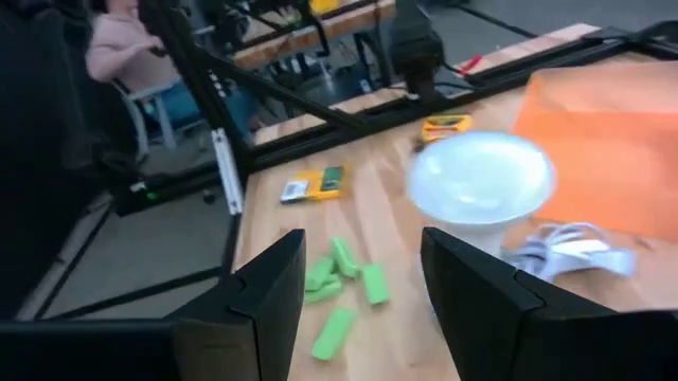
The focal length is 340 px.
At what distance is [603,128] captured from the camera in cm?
46.8

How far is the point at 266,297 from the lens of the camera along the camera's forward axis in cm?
6.5

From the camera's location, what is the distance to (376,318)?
1.151 feet

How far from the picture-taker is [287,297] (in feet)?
0.263

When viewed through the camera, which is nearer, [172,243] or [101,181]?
[101,181]

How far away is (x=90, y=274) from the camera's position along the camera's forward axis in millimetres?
2013

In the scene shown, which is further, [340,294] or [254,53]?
[254,53]

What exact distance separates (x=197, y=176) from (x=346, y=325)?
0.468 metres

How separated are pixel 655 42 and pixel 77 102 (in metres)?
0.990

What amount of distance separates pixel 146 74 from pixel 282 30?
78.1cm

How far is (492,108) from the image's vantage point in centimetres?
58.7

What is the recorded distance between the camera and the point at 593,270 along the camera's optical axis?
0.321 metres

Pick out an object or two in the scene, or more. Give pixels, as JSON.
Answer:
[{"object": "person", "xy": [117, 42]}]

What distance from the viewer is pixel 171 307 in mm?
1620

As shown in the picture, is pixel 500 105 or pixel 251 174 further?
pixel 251 174

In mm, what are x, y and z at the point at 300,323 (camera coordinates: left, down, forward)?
(40, 148, 372)

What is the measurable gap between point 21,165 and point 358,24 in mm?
2282

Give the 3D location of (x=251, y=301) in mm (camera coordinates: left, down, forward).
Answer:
(16, 21, 63)
